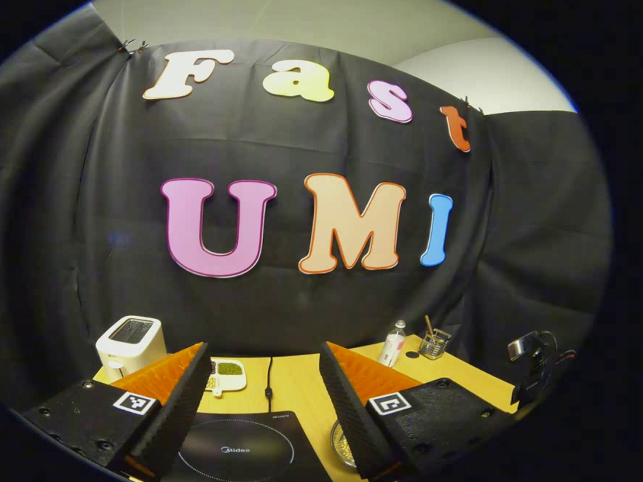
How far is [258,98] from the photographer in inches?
21.54

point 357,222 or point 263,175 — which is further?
point 357,222

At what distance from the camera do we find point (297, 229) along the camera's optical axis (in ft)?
2.012

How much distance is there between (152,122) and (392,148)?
746 millimetres

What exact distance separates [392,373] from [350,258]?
22.41 inches

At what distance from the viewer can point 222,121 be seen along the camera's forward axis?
0.521 meters

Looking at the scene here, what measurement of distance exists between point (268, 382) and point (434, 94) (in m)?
1.356

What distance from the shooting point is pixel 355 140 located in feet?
2.127

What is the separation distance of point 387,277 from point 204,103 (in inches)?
32.38

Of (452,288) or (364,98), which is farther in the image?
(452,288)

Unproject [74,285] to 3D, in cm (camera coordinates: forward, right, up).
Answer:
(38.6, -72.2, -16.2)

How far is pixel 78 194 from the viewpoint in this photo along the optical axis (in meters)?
0.381

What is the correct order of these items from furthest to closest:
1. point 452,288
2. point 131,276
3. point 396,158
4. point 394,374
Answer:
1. point 452,288
2. point 396,158
3. point 131,276
4. point 394,374

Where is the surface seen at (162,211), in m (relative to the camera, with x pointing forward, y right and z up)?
(0.493, -0.405, 0.089)

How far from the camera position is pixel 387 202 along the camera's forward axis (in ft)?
2.235

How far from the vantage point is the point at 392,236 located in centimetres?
70.4

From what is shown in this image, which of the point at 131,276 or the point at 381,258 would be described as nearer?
the point at 131,276

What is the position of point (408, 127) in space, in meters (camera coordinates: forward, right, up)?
(0.712, 0.341, 0.451)

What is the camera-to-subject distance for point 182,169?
501 millimetres

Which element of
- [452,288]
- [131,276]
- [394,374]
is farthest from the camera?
[452,288]

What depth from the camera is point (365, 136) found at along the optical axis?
0.659 meters

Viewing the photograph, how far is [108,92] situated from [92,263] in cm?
65.9

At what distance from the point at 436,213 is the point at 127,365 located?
990 millimetres
